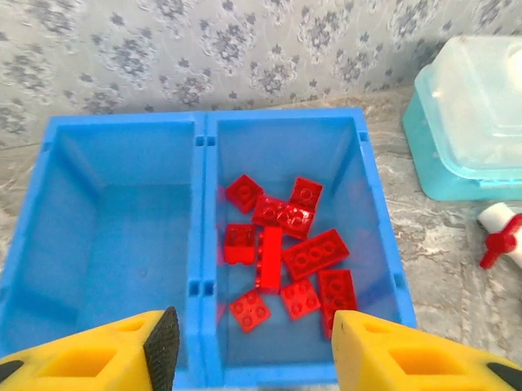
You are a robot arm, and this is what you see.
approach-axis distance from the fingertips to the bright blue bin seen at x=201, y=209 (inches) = 7.1
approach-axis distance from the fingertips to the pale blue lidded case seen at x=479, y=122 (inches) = 9.9
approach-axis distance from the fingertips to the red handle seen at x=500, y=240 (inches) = 8.8
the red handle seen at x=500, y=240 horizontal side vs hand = right
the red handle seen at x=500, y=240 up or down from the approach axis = down
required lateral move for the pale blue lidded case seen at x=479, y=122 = right
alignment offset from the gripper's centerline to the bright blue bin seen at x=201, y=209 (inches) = left 1.7 / down 2.2
